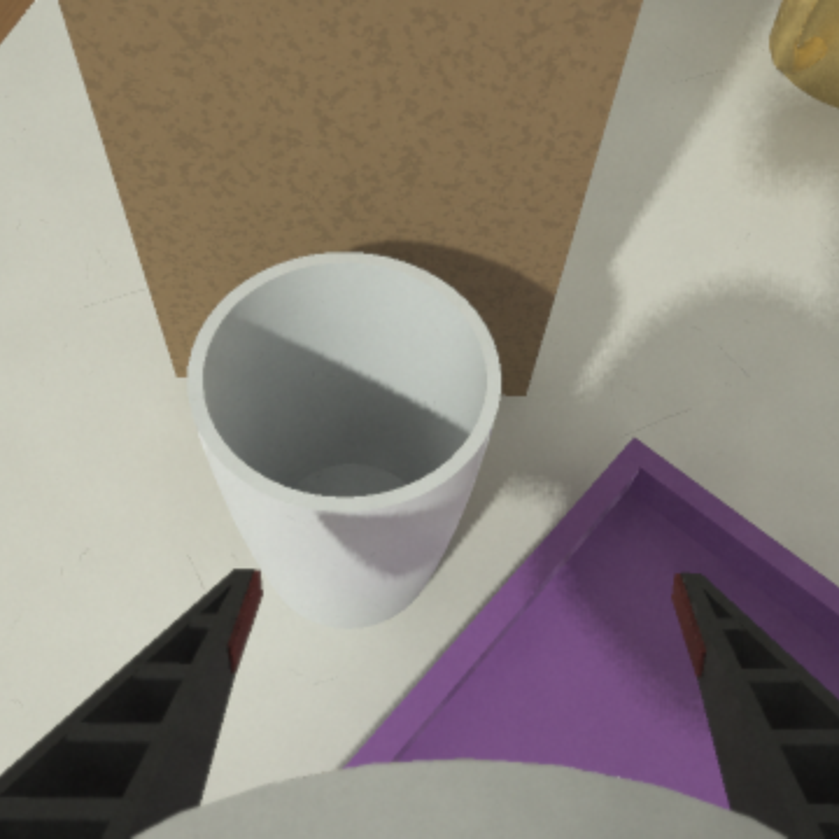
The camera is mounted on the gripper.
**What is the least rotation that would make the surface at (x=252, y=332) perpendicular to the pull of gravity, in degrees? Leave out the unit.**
88

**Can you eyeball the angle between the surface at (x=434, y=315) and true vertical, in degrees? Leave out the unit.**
1

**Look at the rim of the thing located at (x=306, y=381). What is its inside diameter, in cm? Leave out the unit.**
6

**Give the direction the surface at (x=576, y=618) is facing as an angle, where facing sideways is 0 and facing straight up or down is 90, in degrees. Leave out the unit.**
90

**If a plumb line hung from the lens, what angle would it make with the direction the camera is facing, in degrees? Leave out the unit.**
31

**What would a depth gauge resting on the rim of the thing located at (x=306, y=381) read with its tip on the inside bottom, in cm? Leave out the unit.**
9

